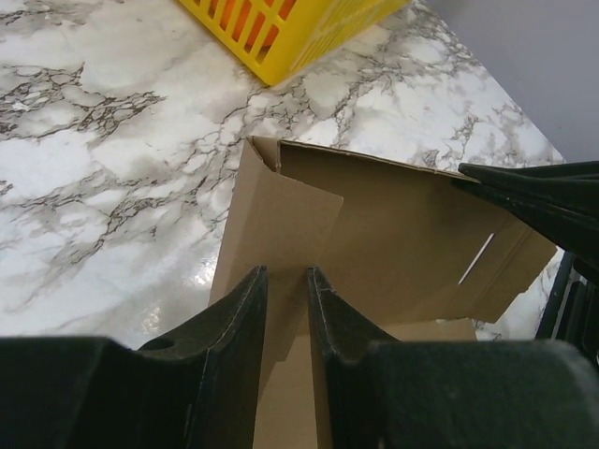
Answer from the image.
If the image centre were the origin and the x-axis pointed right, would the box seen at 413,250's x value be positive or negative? positive
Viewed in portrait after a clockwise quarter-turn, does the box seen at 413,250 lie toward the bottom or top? bottom
